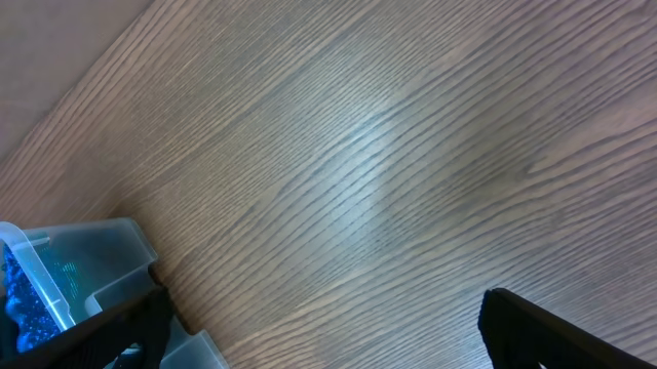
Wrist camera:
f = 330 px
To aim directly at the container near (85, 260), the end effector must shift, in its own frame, down.
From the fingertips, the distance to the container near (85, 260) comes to 0.340 metres.
